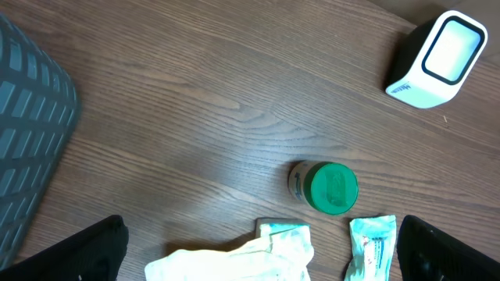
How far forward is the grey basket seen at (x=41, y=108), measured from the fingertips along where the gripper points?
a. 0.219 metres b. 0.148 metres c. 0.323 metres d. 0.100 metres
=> b
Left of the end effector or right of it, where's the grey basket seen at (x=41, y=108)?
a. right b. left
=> b
